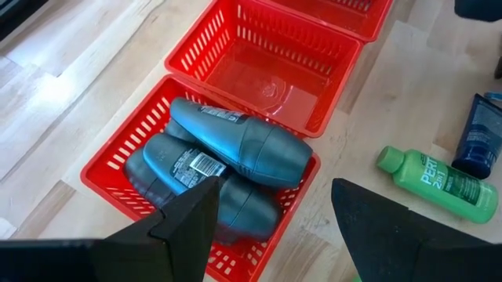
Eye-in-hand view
In the camera's view, shifting the gripper which way, left or right, would widen the sideways gap to the green bottle at (x=443, y=180)?

Left.

Moving the red basket at (x=118, y=157) away from the photo's centre by pushing: which side is the pusher on, left or right?

Right.

The green bottle at (x=443, y=180) would fall on which page of a book spread, left or right, if the image is printed as-is?

Right.

